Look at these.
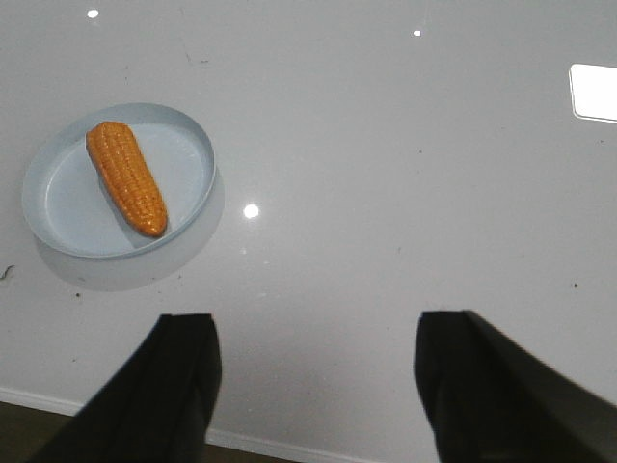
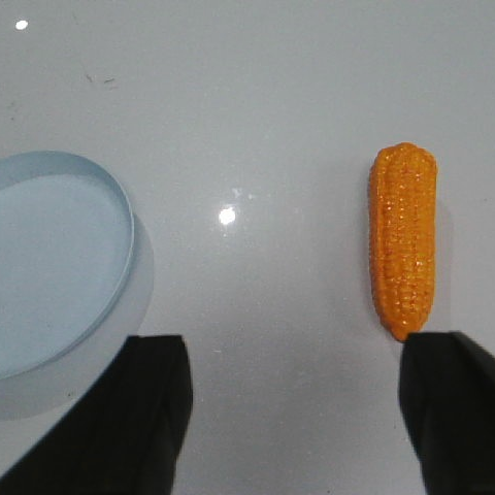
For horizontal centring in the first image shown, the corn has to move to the right.
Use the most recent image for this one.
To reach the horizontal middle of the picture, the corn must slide left.
